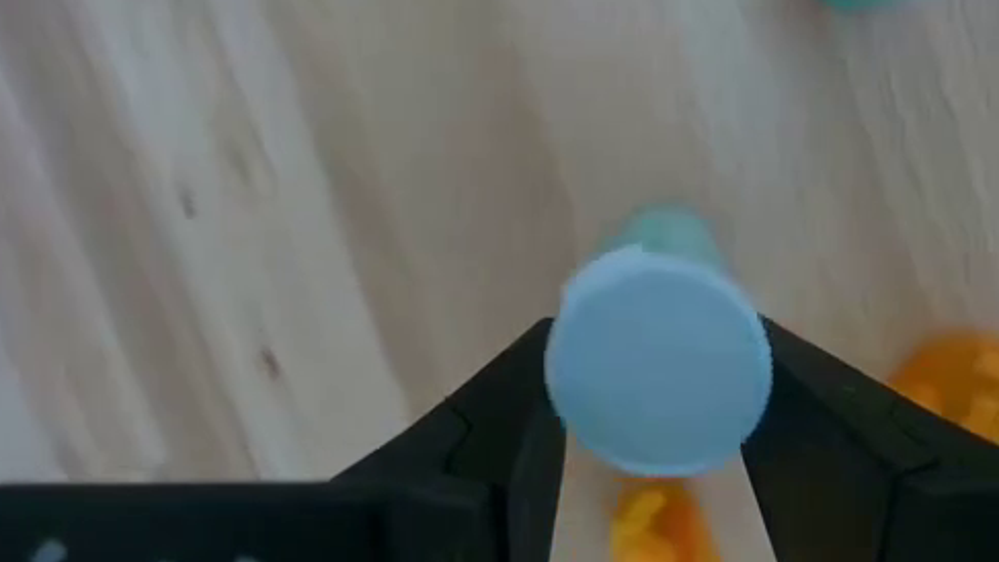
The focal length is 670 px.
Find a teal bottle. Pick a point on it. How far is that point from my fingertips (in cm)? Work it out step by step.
Where the fingertips would meet: pixel (650, 343), depth ≈ 10.9 cm
Teal bottle: pixel (659, 351), depth ≈ 7.9 cm
Ahead = object depth - fingertip depth = 7.9 - 10.9 = -3.0 cm
Right of the fingertips ≈ -0.2 cm
Down from the fingertips ≈ -0.4 cm
Total distance = sqrt(ahead^2 + right^2 + down^2) = sqrt((-3.0)^2 + (-0.2)^2 + (-0.4)^2) = 3.0 cm
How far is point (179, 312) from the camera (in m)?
0.280
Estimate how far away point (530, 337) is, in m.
0.096
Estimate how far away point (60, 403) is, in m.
0.282
